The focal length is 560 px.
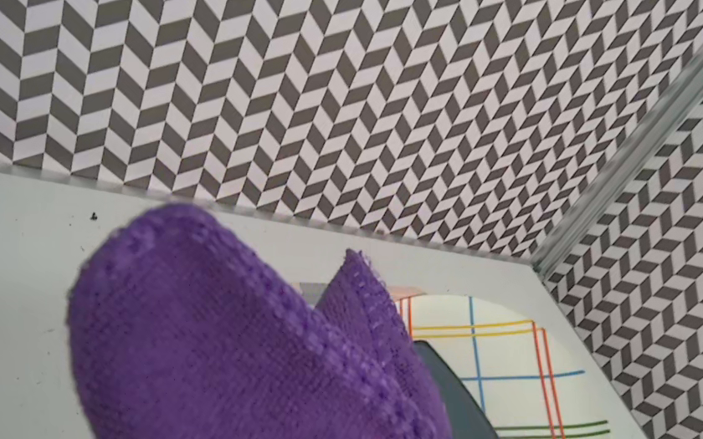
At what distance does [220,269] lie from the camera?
0.07m

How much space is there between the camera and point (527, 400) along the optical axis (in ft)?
1.67

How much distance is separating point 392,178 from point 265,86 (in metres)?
0.22

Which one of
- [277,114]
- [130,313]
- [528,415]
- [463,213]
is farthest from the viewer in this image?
[463,213]

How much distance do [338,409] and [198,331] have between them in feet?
0.07

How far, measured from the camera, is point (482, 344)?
0.52 m

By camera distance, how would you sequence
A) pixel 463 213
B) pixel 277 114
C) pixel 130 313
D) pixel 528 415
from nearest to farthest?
pixel 130 313 < pixel 528 415 < pixel 277 114 < pixel 463 213

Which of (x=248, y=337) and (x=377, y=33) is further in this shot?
(x=377, y=33)

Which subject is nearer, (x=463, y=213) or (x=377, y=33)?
(x=377, y=33)

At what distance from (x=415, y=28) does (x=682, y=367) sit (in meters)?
0.55

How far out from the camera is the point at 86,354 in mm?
65

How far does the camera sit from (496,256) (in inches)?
36.45

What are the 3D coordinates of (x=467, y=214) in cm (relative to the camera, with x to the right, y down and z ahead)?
(16.5, -0.3, 84.4)

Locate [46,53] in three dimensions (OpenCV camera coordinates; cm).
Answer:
(-27.0, -13.6, 48.6)

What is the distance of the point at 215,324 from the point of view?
2.81 inches

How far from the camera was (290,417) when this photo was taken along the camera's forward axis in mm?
75

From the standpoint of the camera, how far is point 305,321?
7.8 centimetres

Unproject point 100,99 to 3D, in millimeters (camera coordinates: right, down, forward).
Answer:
(-242, -107, 531)

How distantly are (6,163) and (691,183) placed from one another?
2.725 feet

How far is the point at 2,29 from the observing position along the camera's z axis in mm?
461

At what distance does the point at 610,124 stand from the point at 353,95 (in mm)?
401

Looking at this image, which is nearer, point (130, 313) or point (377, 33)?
point (130, 313)

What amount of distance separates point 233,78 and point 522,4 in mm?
317
